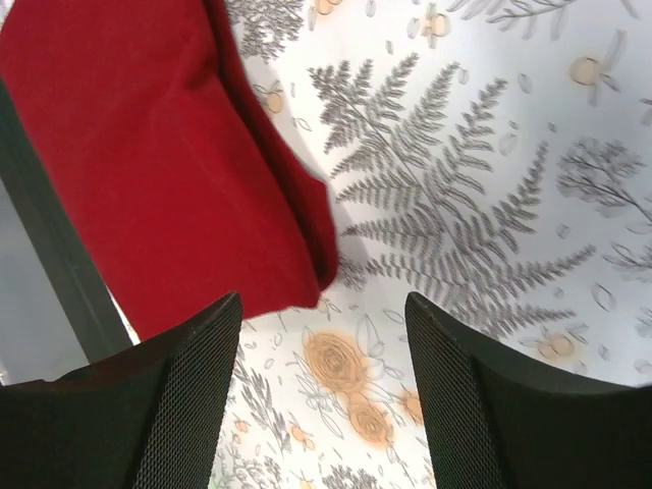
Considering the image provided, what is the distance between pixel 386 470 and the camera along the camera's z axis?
0.244m

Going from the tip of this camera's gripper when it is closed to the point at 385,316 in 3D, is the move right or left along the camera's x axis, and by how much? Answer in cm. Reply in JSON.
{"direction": "right", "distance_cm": 3.3}

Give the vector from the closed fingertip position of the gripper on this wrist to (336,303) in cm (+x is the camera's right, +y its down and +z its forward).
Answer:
(0.7, 1.1, 7.8)

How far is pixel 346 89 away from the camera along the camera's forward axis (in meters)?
0.185

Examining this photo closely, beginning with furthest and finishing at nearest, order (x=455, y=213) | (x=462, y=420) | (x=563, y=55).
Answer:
(x=455, y=213) > (x=563, y=55) > (x=462, y=420)

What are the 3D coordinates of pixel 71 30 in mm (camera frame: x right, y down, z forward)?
(-161, -138, 250)

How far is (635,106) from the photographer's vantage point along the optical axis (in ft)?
0.429

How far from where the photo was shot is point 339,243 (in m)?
0.213

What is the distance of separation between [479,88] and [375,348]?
0.456 ft

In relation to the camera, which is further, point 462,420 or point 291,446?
point 291,446

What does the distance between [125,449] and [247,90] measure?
0.191 metres

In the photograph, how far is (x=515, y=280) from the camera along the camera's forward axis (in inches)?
6.64

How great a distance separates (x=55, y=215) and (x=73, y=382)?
1.323ft

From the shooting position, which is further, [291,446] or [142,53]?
[291,446]

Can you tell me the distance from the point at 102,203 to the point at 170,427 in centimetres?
24.9

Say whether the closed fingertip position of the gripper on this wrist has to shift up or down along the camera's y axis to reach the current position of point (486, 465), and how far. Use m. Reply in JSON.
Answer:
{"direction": "down", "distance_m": 0.022}

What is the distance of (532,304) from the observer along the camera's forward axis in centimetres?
16.8

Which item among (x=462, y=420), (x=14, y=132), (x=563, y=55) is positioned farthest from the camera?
(x=14, y=132)

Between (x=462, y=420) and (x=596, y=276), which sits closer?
(x=462, y=420)

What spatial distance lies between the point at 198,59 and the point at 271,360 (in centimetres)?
18.8

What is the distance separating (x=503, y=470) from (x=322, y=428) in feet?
0.710

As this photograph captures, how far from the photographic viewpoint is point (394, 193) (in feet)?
0.616

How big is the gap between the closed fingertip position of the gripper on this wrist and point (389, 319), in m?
0.072

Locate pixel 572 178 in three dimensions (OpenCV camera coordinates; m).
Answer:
(0.091, -0.026, 0.147)

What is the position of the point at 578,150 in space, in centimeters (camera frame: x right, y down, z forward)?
(9.1, -3.6, 14.3)

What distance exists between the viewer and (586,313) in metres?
0.157

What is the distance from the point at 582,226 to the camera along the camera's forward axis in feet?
0.489
